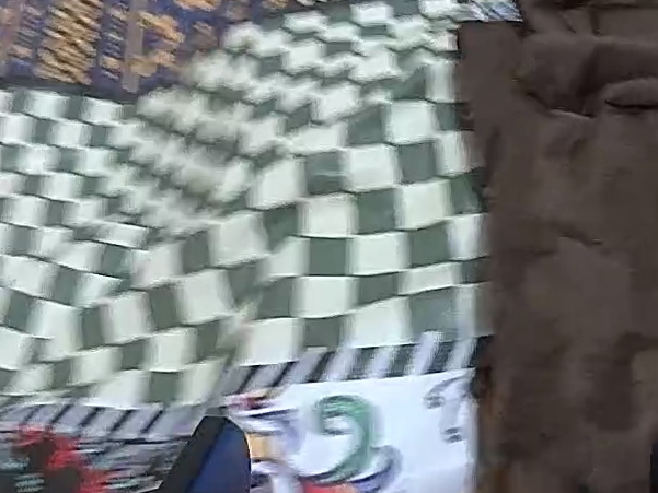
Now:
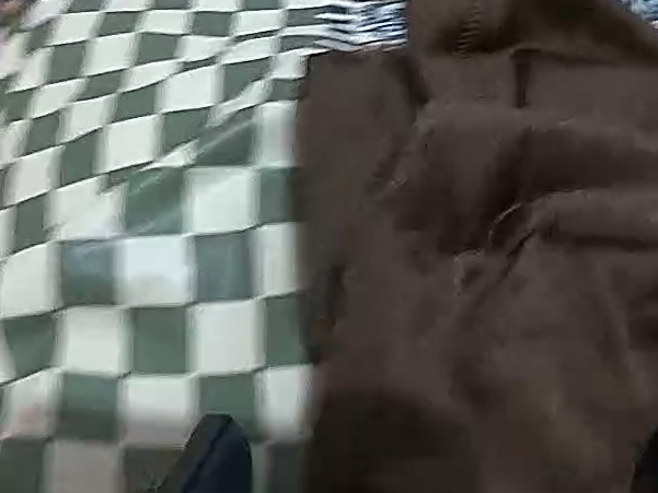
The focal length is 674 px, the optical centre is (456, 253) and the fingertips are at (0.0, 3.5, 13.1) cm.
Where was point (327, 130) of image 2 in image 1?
[475, 75]
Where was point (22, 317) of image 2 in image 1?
[276, 206]
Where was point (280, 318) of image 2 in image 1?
[459, 187]
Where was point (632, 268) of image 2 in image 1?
out of view
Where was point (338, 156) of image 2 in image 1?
[484, 87]
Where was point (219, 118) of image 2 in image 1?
[401, 78]
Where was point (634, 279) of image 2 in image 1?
out of view
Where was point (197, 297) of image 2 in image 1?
[402, 182]
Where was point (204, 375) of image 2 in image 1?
[410, 229]
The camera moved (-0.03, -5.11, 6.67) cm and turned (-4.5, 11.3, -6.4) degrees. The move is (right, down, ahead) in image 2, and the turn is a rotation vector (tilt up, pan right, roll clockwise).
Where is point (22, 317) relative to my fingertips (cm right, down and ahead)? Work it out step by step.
In image 1: (276, 206)
Lens distortion: significant, but it mostly cancels in the depth
Without the rotation = (276, 206) rotated by (4.5, -11.3, 6.4) degrees = (131, 117)
Parallax in y = 117 - 317 = -200 px
Pixels from centre = 117 - 253 = -136 px
Depth = (focal length · move down - pixels from centre · move ahead) / parallax = (674 · (-5.11) - (-136) · 6.67) / (-200) = (-3444.14 - (-907.12)) / (-200) = -2537.02 / (-200) = 12.7 cm
Right of the camera ≈ -9.7 cm
Down from the camera ≈ 1.4 cm
From the fingertips = (right, down, depth) - fingertips = (-9.7, 1.4, 12.7) - (0.0, 3.5, 13.1) = (-9.7, -2.1, -0.4) cm
Between the fingers? no
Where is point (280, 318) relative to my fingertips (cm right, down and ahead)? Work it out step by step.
In image 1: (459, 187)
Lens distortion: small
Without the rotation = (459, 187) rotated by (4.5, -11.3, 6.4) degrees = (335, 124)
Parallax in y = 124 - 318 = -194 px
Pixels from centre = 124 - 253 = -129 px
Depth = (focal length · move down - pixels from centre · move ahead) / parallax = (674 · (-5.11) - (-129) · 6.67) / (-194) = (-3444.14 - (-860.43)) / (-194) = -2583.71 / (-194) = 13.3 cm
Right of the camera = (x - centre x) · depth / focal length = (280 - 456) · 13.3 / 674 = -3.5 cm
Down from the camera = (y - centre y) · depth / focal length = (318 - 253) · 13.3 / 674 = 1.3 cm
From the fingertips = (right, down, depth) - fingertips = (-3.5, 1.3, 13.3) - (0.0, 3.5, 13.1) = (-3.5, -2.2, 0.2) cm
Between the fingers? no
